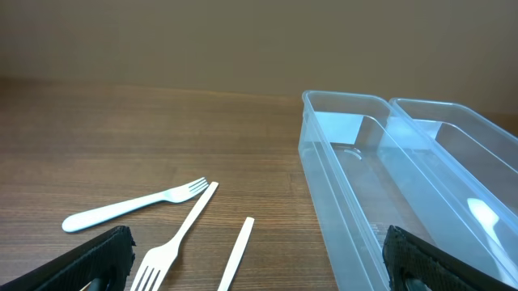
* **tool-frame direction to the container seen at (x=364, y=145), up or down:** Down.
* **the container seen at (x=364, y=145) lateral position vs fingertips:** 180 mm right.
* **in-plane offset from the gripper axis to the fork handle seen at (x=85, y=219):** 188 mm left; 123 mm down.
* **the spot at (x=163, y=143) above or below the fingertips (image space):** Above.
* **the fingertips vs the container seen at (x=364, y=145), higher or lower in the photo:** Lower.
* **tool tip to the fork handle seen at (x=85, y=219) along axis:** 147 mm.
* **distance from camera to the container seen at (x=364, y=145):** 450 mm.
